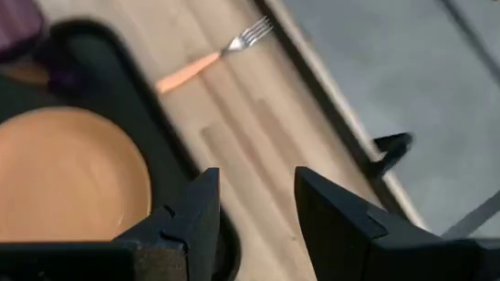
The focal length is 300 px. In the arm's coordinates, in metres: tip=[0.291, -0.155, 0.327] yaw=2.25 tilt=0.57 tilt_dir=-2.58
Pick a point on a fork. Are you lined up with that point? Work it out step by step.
Fork: at (210, 57)
Going straight down, the gripper lands at: (223, 186)
Gap right in the image ≈ -0.024 m
Gap up in the image ≈ 0.199 m
Image right, in the arm's axes = (cos(yaw), sin(yaw)) = (cos(2.25), sin(2.25)) = (-0.628, 0.778)
Image up, in the arm's axes = (-sin(yaw), cos(yaw)) = (-0.778, -0.628)
Move = gap right × image right + gap up × image up = -0.024 × (-0.628, 0.778) + 0.199 × (-0.778, -0.628) = (-0.140, -0.144) m
Goal = tip + move = (0.291, -0.155) + (-0.140, -0.144) = (0.151, -0.299) m
Distance to move = √((-0.140)² + (-0.144)²) = 0.201 m
Lined up (within 0.02 m)? 0.201 ≥ 0.02, so no
